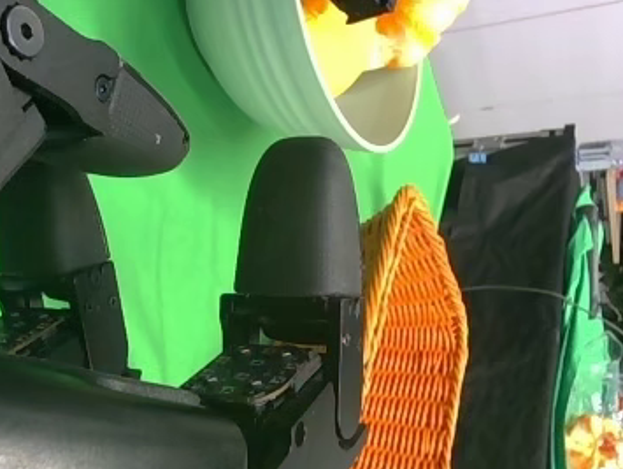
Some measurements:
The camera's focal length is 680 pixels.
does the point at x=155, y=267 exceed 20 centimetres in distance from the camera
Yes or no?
Yes.
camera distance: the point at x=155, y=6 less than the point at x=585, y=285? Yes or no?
Yes.
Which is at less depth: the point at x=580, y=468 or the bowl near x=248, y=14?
The bowl near x=248, y=14.
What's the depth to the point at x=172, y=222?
36.5 centimetres.
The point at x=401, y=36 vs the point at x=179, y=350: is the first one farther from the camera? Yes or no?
Yes.
